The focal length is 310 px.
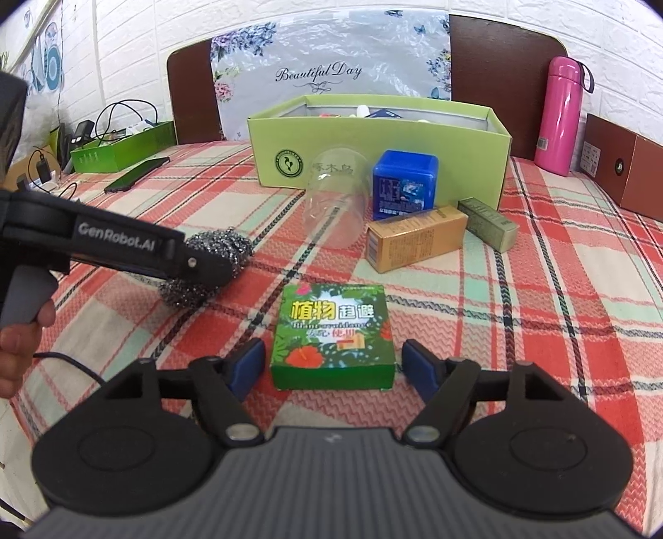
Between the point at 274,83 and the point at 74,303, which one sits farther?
the point at 274,83

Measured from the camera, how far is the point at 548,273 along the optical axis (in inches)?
8.25

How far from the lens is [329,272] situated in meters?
0.226

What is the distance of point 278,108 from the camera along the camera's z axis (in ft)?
1.185

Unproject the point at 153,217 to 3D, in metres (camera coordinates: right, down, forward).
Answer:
(-0.222, -0.063, 0.334)

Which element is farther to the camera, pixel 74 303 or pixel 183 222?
pixel 183 222

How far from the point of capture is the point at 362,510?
37 millimetres

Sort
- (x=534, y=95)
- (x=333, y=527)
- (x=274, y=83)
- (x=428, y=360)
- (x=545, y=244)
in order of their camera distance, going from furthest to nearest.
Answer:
1. (x=274, y=83)
2. (x=534, y=95)
3. (x=545, y=244)
4. (x=428, y=360)
5. (x=333, y=527)

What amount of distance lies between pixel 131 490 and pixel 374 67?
0.579m

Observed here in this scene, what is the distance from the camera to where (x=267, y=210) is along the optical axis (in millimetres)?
312

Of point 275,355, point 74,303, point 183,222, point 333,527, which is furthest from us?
point 183,222

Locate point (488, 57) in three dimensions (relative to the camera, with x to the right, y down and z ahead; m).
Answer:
(0.257, -0.347, 0.371)

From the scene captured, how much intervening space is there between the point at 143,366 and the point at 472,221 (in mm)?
267

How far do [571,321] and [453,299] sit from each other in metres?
0.093

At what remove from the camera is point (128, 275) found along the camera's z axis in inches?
9.18

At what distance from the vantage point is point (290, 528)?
1.29 inches

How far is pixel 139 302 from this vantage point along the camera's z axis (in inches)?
8.10

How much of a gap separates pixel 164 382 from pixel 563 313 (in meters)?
0.236

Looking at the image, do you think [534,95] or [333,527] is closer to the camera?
[333,527]

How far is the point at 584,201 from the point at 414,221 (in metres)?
0.287

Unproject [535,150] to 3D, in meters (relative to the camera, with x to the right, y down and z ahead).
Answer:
(0.358, -0.207, 0.428)

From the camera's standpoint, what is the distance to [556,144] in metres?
0.350

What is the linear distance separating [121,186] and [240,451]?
546mm
